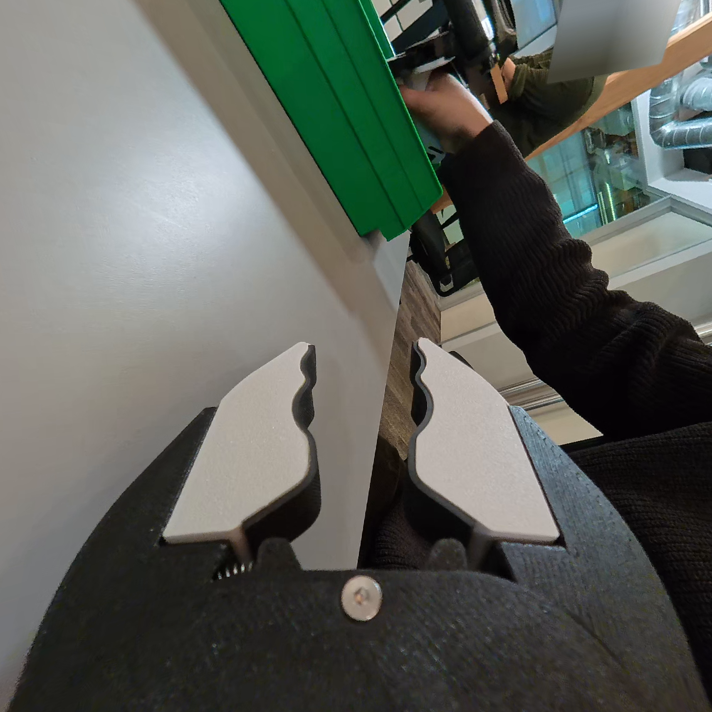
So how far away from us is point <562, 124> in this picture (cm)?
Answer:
Approximately 163.7 centimetres
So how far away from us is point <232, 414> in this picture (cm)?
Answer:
Approximately 9.1 centimetres
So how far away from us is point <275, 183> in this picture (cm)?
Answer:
Approximately 27.0 centimetres
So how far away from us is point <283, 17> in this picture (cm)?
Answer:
Approximately 29.6 centimetres
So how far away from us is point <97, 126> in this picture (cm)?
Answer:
Approximately 15.2 centimetres
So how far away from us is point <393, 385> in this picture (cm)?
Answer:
Approximately 215.0 centimetres
